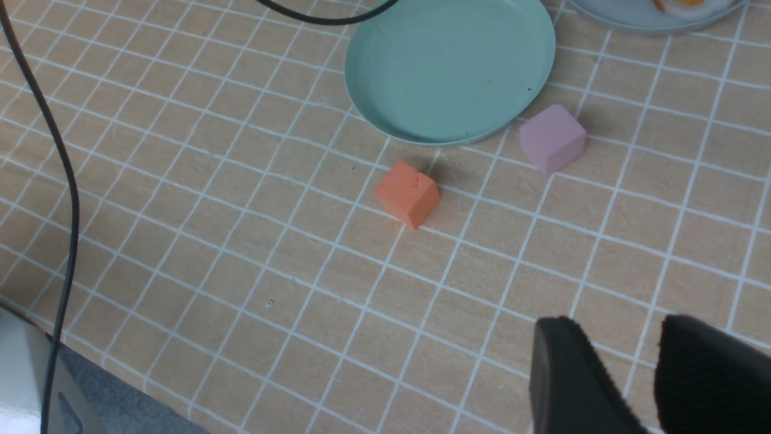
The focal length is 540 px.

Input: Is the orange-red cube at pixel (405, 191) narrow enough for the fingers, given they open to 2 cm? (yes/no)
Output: no
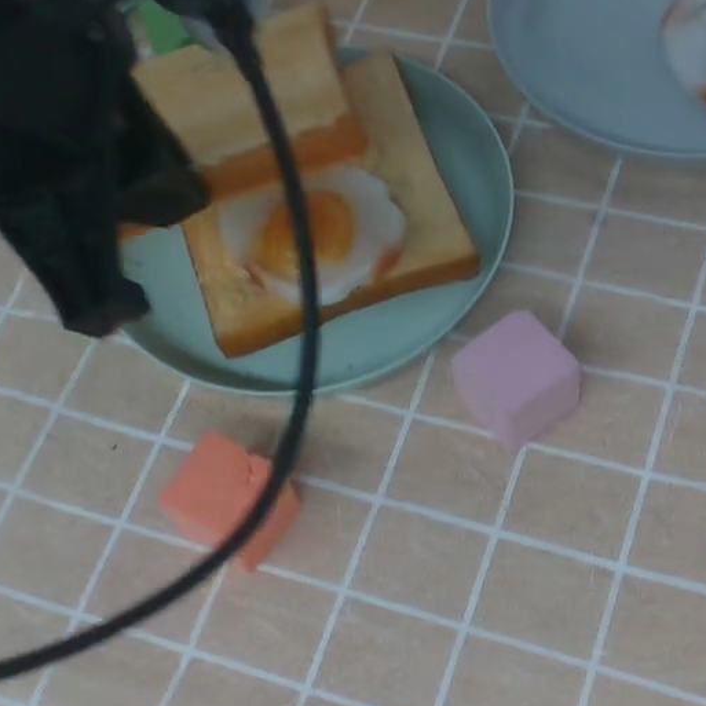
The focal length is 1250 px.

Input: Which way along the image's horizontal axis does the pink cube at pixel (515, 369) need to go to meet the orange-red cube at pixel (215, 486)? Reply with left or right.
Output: left
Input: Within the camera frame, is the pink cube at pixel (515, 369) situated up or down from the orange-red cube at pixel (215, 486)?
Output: up
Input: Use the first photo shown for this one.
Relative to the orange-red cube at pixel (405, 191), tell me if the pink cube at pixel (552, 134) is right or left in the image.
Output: right
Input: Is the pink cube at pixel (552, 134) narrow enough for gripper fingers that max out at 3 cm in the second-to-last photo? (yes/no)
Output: no
